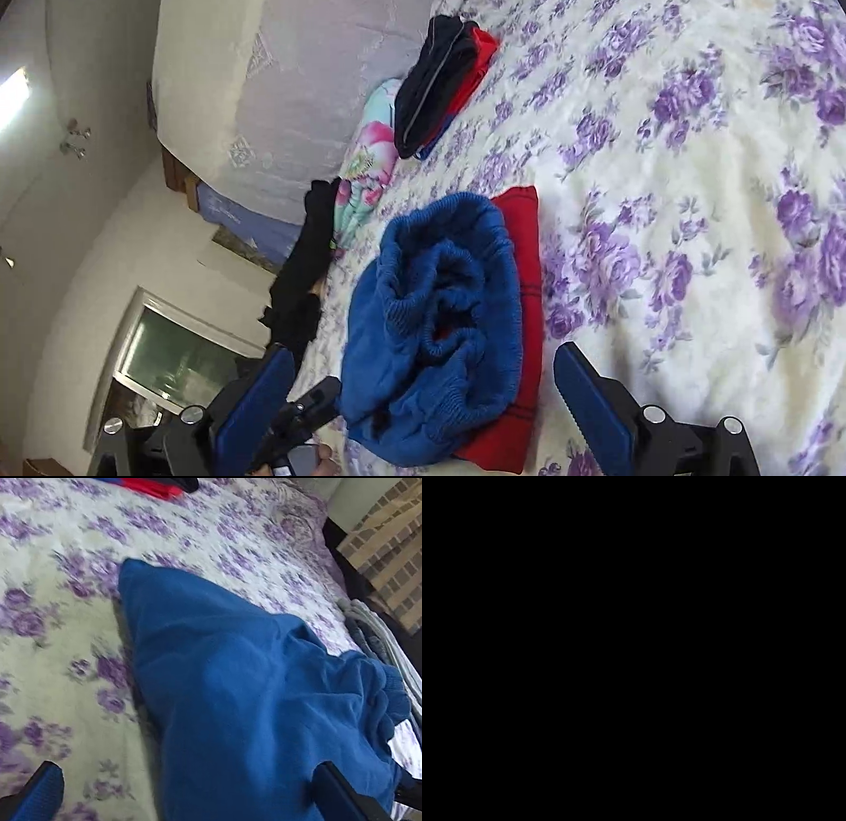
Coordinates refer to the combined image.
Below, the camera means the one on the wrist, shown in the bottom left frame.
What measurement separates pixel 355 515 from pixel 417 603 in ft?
1.36

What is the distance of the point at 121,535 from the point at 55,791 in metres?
0.25

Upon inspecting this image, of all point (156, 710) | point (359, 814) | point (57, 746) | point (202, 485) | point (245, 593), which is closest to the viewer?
point (359, 814)

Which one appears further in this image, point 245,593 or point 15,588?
point 245,593

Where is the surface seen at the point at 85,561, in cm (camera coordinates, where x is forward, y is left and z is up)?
(21.3, 9.4, 7.0)

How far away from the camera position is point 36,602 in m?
0.16

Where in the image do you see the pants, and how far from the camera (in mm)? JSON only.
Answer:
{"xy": [230, 711], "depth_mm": 112}

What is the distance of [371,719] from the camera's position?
0.591ft

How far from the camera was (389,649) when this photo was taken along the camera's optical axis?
571 millimetres

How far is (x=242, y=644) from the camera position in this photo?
5.31 inches

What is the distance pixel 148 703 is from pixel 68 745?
43 millimetres

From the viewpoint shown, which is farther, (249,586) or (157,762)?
(249,586)

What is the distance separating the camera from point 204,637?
0.442ft

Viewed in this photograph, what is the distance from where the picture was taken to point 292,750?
113 millimetres

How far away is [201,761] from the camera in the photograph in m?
0.10

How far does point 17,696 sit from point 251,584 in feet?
1.07

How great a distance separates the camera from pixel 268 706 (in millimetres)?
125

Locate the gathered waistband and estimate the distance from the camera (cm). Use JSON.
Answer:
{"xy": [383, 695], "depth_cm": 19.0}

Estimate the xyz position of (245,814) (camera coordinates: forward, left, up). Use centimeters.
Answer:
(9.3, -1.3, -5.6)
